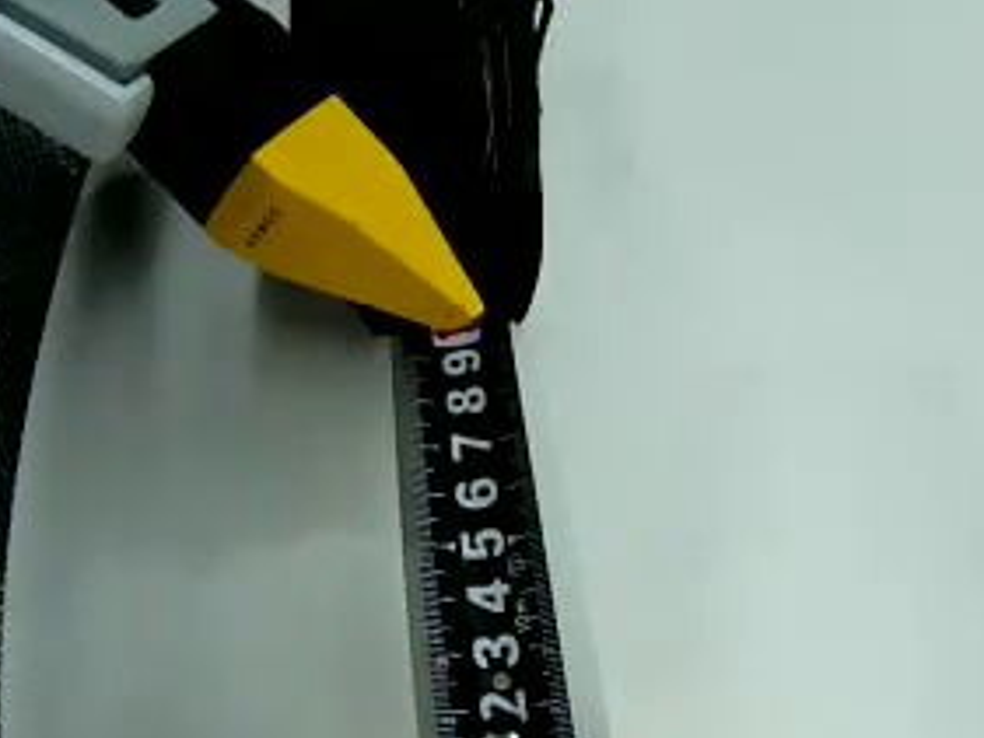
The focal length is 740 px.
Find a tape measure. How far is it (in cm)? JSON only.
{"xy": [481, 596], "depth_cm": 12.4}
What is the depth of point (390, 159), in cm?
12.1
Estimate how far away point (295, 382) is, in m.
0.158
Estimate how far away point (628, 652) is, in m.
0.133
